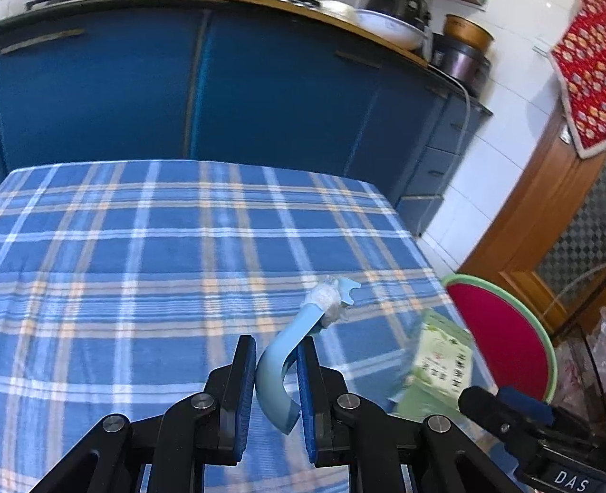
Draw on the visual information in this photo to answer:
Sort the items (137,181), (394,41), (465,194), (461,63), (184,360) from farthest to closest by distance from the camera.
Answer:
1. (465,194)
2. (461,63)
3. (394,41)
4. (137,181)
5. (184,360)

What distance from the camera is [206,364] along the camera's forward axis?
0.174 metres

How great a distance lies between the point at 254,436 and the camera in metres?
0.147

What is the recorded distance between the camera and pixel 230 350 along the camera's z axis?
187 mm

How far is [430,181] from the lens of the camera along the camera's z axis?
1.200 meters

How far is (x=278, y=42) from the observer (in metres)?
0.477

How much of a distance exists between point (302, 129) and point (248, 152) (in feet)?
0.478

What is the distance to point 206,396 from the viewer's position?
7.2 centimetres

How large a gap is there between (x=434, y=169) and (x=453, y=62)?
48.1cm

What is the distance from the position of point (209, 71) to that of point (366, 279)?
45.9 cm

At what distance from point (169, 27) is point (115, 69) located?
0.375 feet

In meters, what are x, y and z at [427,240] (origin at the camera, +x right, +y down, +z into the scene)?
(0.684, -0.043, 1.510)

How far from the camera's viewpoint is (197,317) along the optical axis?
199mm

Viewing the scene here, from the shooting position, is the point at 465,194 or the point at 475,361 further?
the point at 465,194

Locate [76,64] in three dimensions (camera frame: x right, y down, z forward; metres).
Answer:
(-0.355, -0.310, 0.298)

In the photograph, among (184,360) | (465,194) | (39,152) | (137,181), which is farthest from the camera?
(465,194)

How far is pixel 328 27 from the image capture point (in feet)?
1.620

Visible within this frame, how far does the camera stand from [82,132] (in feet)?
1.259

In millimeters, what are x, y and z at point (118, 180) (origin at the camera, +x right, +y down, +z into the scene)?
(-219, -84, 296)

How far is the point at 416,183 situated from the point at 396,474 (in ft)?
4.011

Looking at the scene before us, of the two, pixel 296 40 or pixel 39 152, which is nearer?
pixel 39 152

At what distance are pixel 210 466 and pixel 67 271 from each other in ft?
0.632

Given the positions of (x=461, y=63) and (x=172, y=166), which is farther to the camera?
(x=461, y=63)
